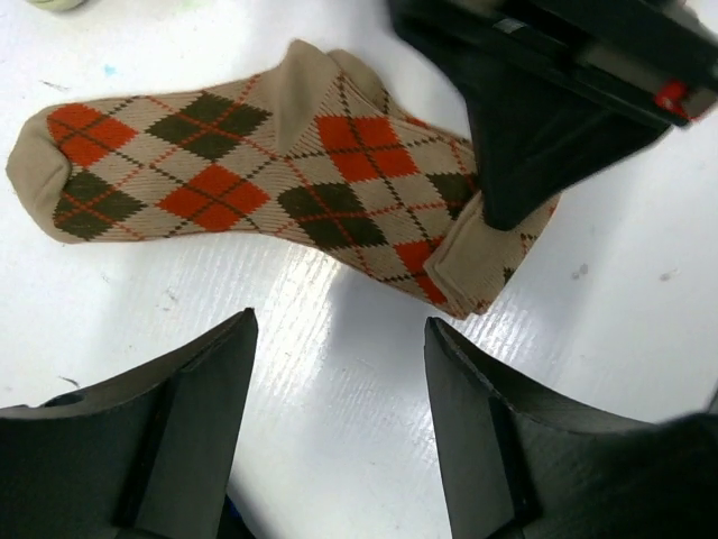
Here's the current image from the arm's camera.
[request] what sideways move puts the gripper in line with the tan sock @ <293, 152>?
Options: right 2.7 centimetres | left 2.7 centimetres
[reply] left 2.7 centimetres
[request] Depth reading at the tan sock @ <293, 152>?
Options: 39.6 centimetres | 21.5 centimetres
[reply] 21.5 centimetres
